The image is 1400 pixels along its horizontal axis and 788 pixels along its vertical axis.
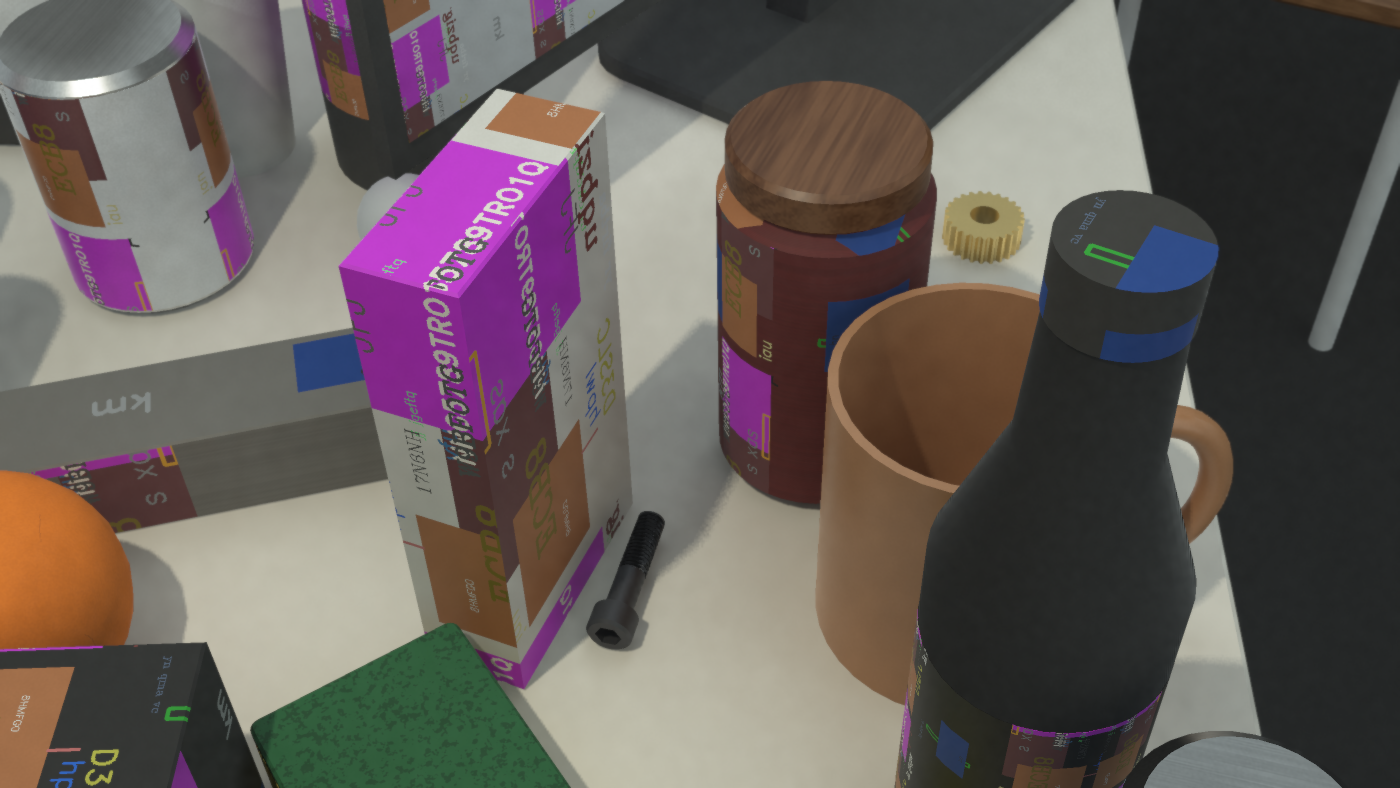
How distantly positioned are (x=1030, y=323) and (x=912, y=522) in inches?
3.38

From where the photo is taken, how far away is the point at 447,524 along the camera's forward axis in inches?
17.47

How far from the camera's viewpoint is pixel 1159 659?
333mm

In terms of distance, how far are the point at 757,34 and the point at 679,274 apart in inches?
6.82

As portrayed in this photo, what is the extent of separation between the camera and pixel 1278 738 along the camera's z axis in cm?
146.7

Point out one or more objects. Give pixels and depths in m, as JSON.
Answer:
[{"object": "can", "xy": [127, 150], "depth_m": 0.568}, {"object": "gear", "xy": [983, 227], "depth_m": 0.635}]

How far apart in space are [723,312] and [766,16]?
303mm

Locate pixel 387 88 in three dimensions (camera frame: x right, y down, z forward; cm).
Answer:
(-10.6, -10.4, 52.2)

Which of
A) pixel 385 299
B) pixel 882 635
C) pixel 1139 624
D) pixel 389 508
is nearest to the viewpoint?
pixel 1139 624

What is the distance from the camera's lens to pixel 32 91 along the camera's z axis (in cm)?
54.9

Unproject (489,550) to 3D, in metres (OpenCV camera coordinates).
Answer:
(-0.061, 0.045, 0.444)

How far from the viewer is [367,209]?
618 mm

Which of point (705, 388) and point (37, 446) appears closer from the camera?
point (37, 446)

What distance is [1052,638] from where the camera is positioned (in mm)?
324

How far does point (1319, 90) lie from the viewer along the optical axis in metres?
2.247

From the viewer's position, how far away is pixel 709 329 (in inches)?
24.10

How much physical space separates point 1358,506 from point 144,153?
4.766 ft

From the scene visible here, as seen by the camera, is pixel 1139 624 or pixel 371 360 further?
pixel 371 360
